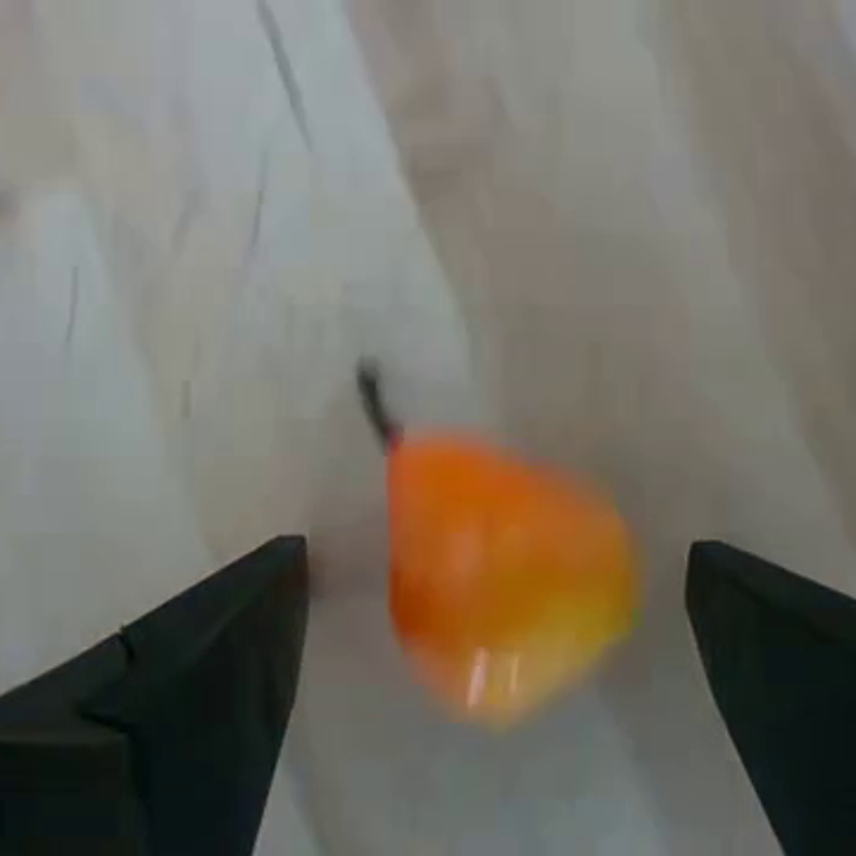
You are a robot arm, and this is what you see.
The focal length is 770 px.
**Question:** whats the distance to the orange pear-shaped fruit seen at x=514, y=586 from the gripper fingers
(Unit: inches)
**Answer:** 0.9

